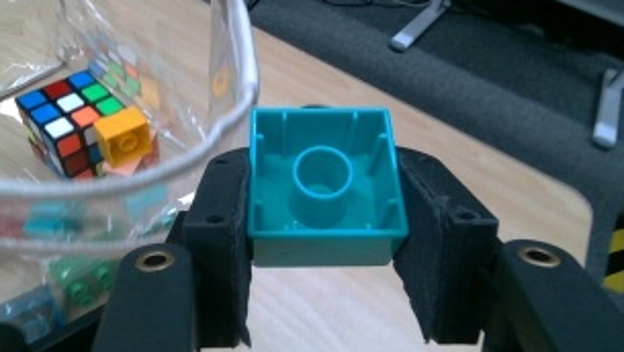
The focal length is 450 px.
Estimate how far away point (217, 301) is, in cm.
7.4
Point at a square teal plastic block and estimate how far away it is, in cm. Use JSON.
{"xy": [328, 220], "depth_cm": 9.4}
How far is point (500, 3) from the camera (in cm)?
194.4
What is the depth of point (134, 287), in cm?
6.2
